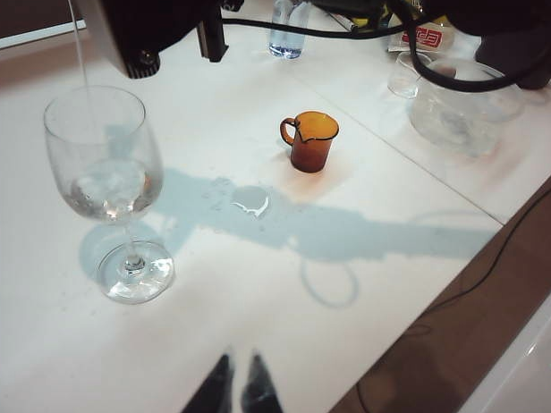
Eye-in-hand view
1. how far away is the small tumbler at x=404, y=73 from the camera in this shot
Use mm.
741 millimetres
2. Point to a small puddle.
x=250, y=199
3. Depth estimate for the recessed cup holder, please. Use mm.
not in frame
